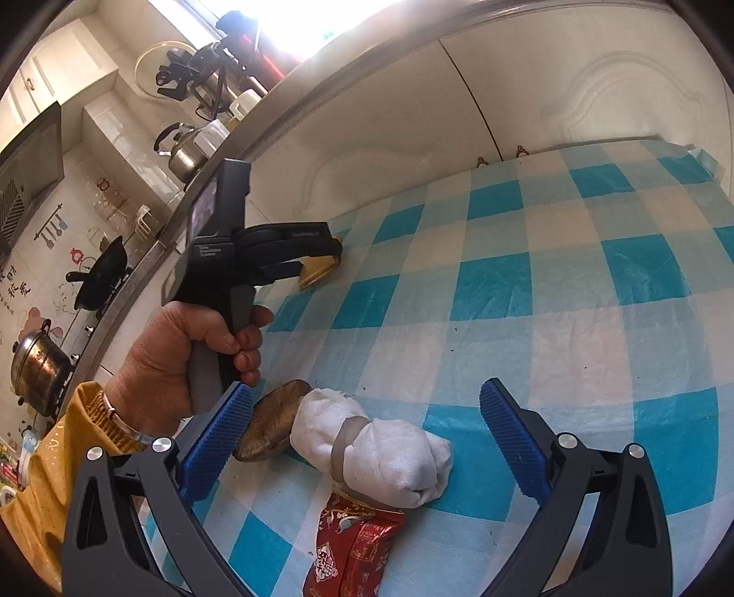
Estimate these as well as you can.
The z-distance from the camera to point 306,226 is 22.2 cm.
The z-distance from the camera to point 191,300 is 17.6 cm.
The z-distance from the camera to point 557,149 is 23.8 cm.
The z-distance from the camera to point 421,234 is 26.7 cm.
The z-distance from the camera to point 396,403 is 16.2 cm.
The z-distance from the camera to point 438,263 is 22.4 cm.
